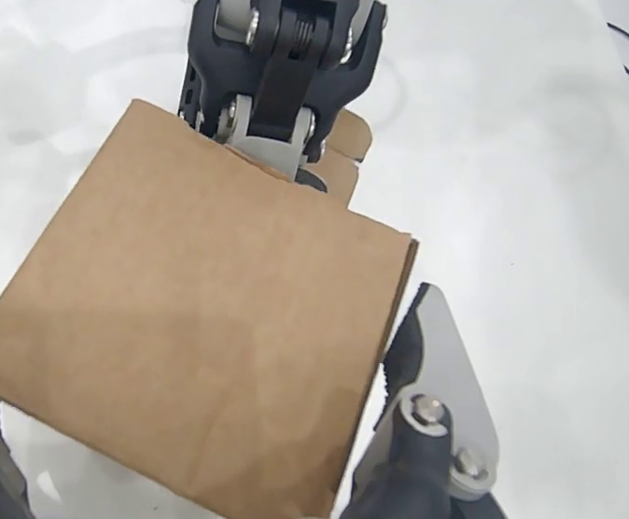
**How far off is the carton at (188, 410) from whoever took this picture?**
~8.6 cm

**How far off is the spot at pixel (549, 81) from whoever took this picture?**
~31.3 cm

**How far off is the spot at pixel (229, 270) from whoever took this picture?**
~9.8 cm

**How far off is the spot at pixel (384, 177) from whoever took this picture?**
~23.5 cm

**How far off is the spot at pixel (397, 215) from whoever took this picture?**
~22.9 cm

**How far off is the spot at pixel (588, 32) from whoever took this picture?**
~35.3 cm

